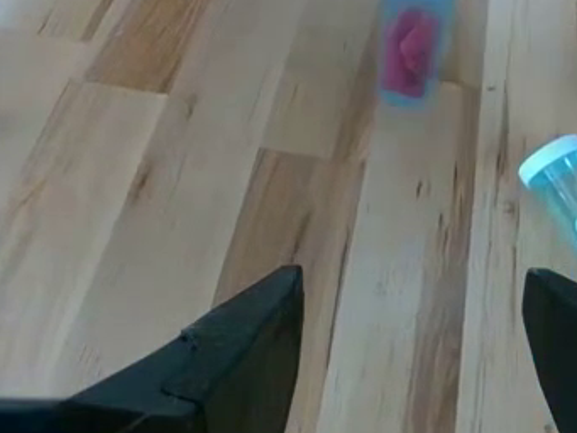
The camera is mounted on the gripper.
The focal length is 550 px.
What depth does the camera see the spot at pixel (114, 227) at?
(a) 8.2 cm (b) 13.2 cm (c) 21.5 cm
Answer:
c
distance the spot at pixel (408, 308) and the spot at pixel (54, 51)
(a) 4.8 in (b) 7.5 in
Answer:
b
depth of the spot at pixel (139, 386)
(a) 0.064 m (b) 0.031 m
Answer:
a
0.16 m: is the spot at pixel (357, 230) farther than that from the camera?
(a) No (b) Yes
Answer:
b
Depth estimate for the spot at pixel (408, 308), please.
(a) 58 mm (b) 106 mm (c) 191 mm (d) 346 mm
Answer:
c
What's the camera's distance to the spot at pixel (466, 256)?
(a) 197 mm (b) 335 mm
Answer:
a
